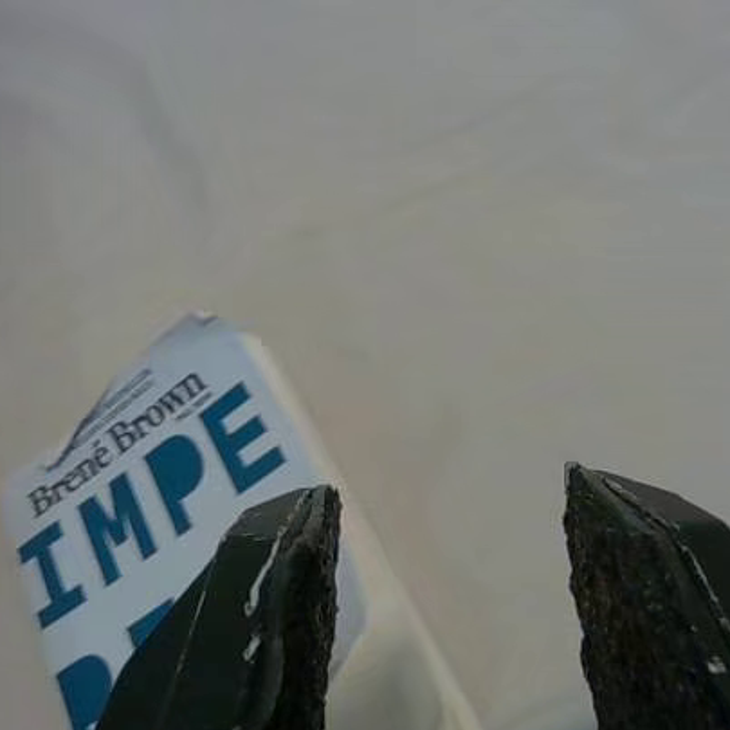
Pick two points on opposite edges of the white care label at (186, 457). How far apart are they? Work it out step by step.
Physical size ≈ 14.2 cm
Endpoints: (38, 623), (269, 366)
Size in the image = sqrt((269 - 38)^2 + (623 - 366)^2) = 346 px
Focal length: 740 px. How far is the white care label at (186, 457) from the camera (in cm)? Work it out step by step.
Depth = focal length * physical size / size in the image = 740 * 14.2 / 346 = 30.4 cm
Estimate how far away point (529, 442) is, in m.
0.298
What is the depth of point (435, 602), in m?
0.276
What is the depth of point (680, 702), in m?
0.069
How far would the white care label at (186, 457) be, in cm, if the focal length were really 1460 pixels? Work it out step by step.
Depth = focal length * physical size / size in the image = 1460 * 14.2 / 346 = 59.9 cm
